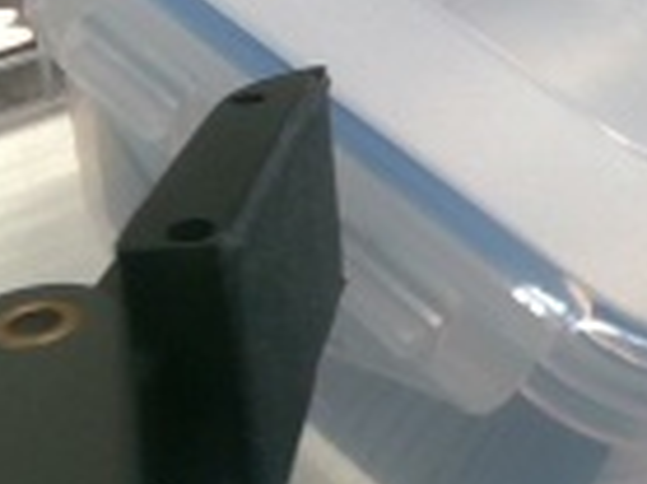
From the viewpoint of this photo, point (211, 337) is 83 millimetres away.
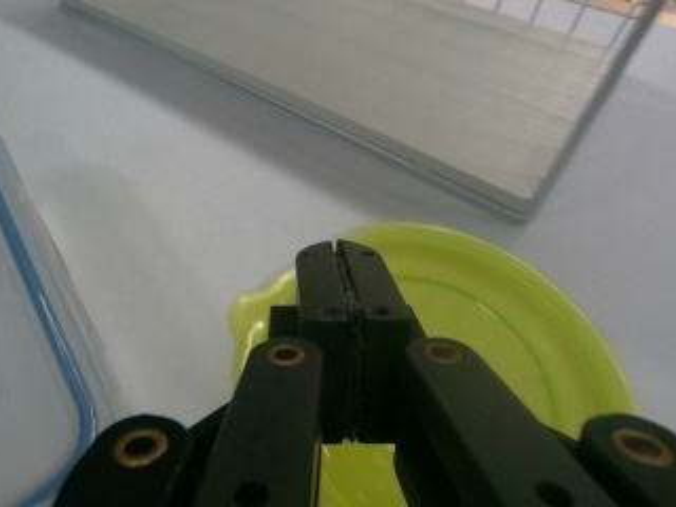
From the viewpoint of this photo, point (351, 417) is 80 millimetres away.
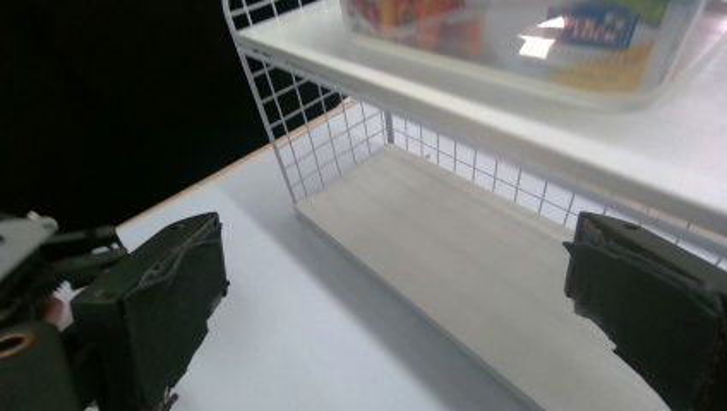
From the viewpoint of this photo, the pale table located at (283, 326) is 327 millimetres away.
